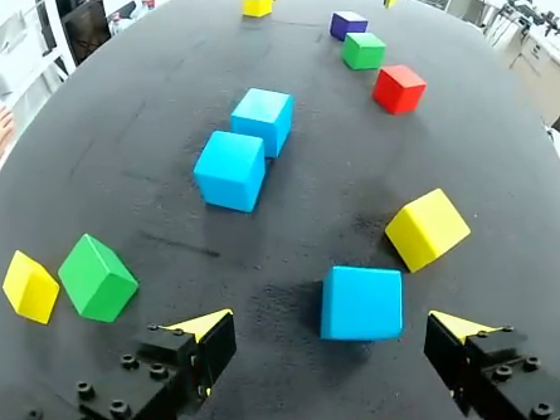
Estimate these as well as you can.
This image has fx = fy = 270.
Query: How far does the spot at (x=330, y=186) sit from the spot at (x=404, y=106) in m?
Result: approx. 0.107 meters
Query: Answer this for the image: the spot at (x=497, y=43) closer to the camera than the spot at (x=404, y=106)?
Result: no
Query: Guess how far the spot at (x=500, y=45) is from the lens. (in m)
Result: approx. 1.340 meters
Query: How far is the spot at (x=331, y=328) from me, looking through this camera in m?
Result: approx. 0.096 meters
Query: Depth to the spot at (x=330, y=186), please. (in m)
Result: approx. 0.162 meters
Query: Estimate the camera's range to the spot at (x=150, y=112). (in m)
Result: approx. 0.199 meters
